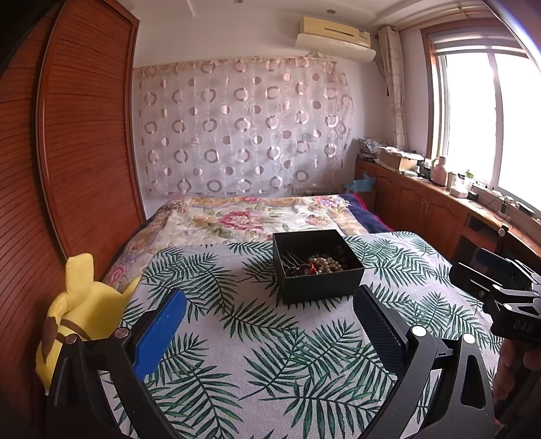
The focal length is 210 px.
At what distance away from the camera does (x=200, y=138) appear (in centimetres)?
186.3

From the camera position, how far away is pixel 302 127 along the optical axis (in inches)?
76.57

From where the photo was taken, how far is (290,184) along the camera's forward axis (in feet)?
7.308

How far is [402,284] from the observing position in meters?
0.328

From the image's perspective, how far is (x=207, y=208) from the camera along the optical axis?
1.348 metres

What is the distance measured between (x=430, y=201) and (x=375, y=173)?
30.10 inches

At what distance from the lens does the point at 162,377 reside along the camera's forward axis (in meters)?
0.182

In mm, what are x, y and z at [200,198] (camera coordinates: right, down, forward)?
(-507, -225, 1433)

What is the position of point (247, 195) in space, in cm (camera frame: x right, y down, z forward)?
(-25.1, -36.8, 221.1)

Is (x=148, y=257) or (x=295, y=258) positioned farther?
(x=148, y=257)

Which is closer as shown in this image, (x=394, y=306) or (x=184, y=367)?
(x=184, y=367)

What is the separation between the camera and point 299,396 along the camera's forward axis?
0.174 meters

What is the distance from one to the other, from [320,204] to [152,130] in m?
1.808

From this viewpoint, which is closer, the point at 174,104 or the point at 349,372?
the point at 349,372

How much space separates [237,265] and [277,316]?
142 mm

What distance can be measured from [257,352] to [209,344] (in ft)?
0.213

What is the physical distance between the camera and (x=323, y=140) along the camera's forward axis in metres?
2.019
